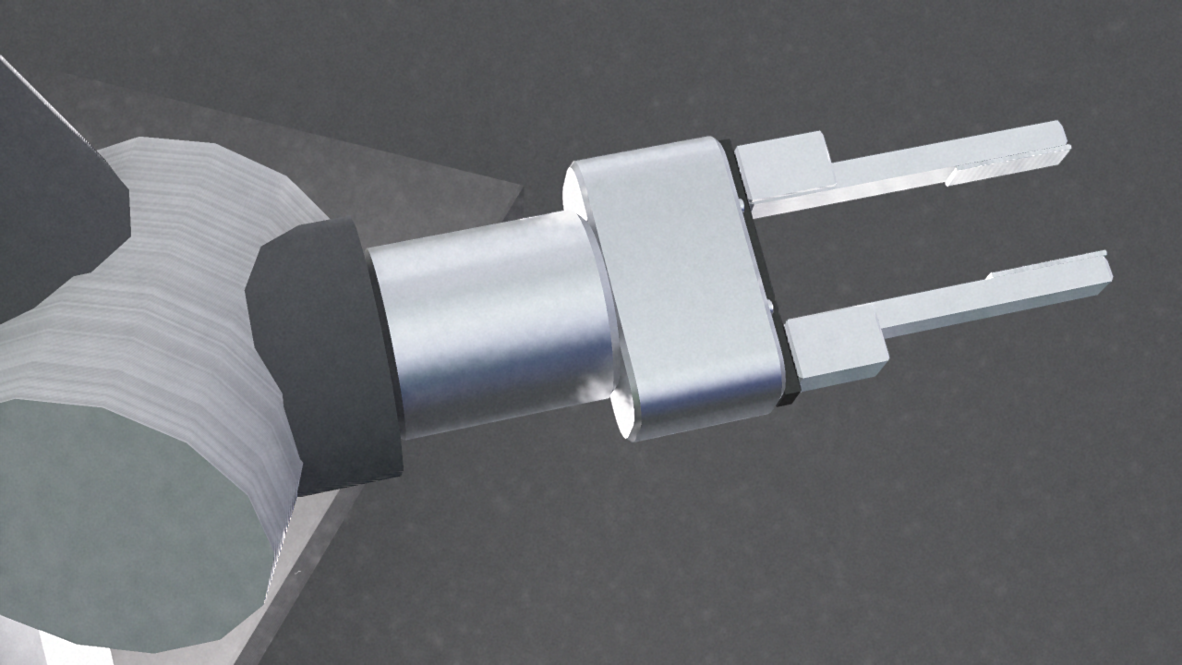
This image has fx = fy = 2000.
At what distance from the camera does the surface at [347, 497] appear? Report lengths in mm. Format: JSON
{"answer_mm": 1081}

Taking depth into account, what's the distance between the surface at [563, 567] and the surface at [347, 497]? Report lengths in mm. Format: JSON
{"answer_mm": 1152}

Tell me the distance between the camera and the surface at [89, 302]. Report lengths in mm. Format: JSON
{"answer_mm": 555}

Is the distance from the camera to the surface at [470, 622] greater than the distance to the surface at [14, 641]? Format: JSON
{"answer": true}

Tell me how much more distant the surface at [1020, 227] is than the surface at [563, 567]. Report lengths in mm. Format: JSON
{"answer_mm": 454}

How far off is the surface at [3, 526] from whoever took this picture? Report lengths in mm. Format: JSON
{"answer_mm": 564}

